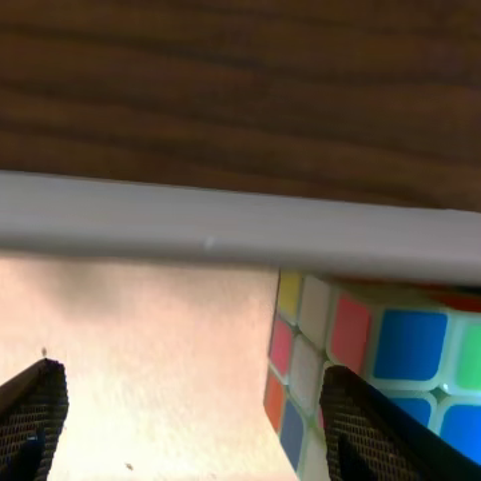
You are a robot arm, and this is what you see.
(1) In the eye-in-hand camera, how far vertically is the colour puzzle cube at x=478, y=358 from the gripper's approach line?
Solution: The gripper-frame vertical offset from the gripper line to the colour puzzle cube at x=478, y=358 comes out to 0.3 inches up.
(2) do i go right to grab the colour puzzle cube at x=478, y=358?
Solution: Yep
